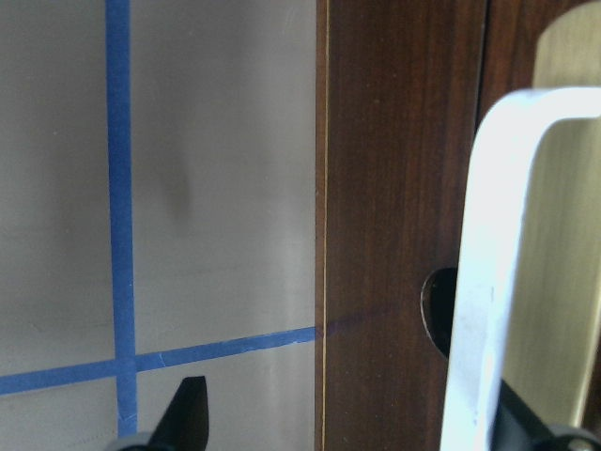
Give the 3D distance separating the drawer at x=404, y=142 and point x=275, y=129. -> 0.079 m
Where along the depth axis is point x=275, y=129, counting from the camera? -> 0.237 m
So how much further back is point x=264, y=321 than point x=149, y=272, then? -> 0.039 m
how far away is the drawer at x=404, y=142 from the camera in this shot -> 0.186 m
